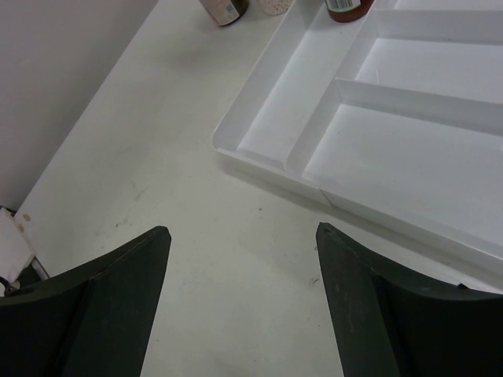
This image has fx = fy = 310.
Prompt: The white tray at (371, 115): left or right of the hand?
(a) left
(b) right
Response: b

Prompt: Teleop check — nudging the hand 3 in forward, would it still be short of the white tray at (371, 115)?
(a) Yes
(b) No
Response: a

